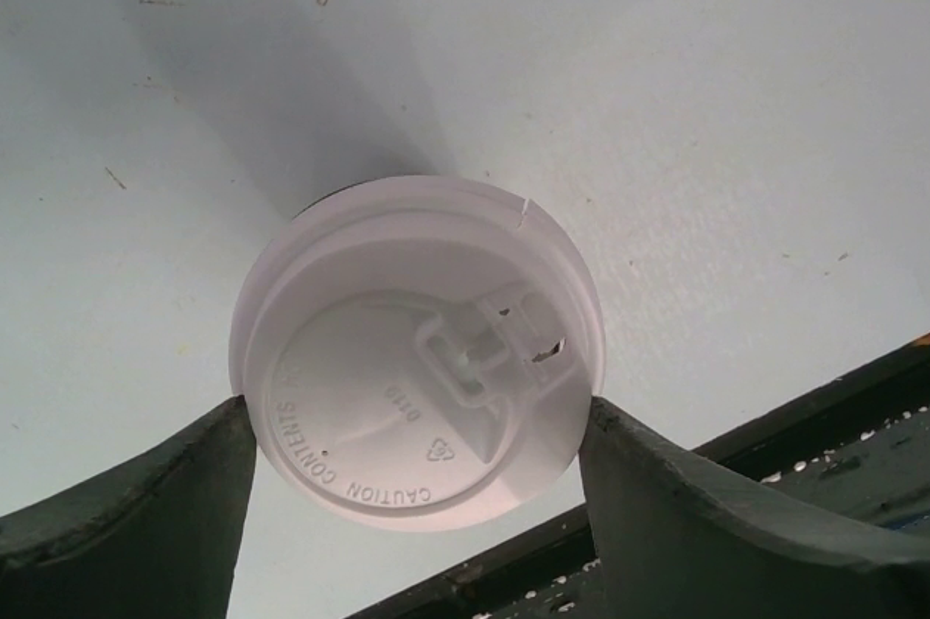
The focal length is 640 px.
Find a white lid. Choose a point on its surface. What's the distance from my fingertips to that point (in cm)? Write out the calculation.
Where the fingertips would meet: pixel (418, 411), depth ≈ 14.9 cm
White lid: pixel (419, 326), depth ≈ 13.5 cm
Ahead = object depth − fingertip depth = 13.5 − 14.9 = -1.4 cm
Right of the fingertips ≈ 0.0 cm
Down from the fingertips ≈ -2.0 cm
Distance = √(ahead² + right² + down²) = √((-1.4)² + 0.0² + (-2.0)²) = 2.4 cm
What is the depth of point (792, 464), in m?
0.31
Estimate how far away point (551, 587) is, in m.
0.33
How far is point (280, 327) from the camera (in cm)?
13.5
